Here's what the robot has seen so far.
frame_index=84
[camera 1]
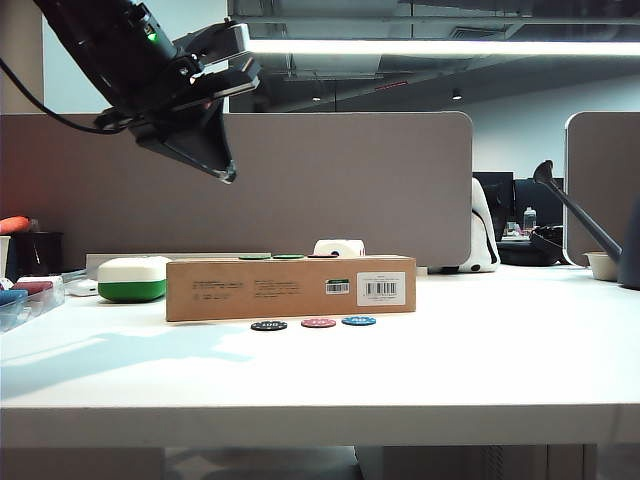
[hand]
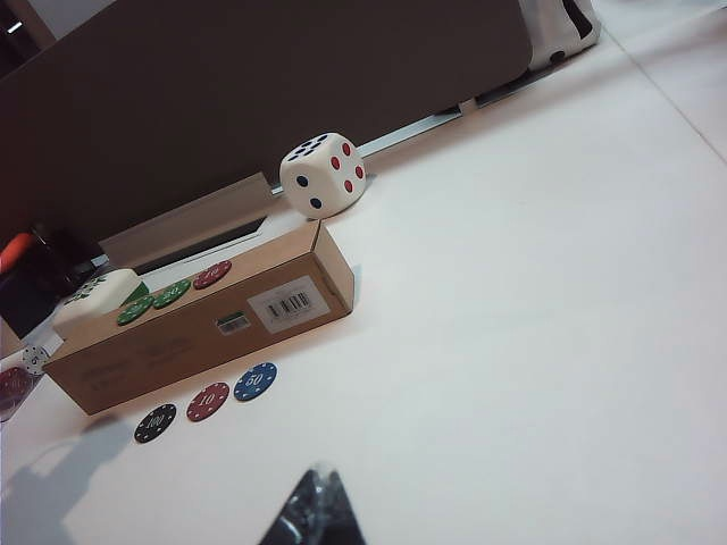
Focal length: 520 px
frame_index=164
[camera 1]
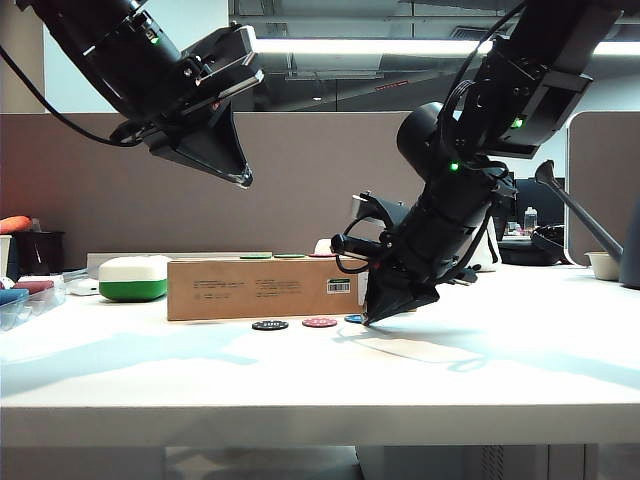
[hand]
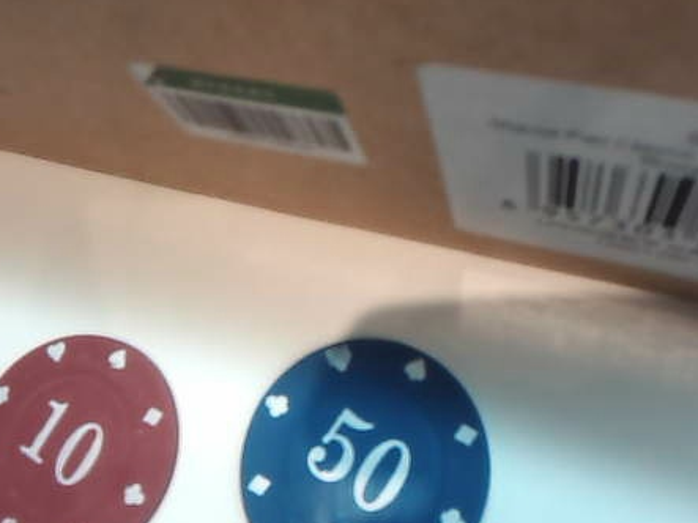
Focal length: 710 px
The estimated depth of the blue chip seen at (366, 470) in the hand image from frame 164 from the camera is 106mm.
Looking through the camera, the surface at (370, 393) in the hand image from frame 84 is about 341mm away.
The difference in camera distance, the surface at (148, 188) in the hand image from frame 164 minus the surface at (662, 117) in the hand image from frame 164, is 68mm.
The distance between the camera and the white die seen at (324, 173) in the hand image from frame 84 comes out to 615mm.
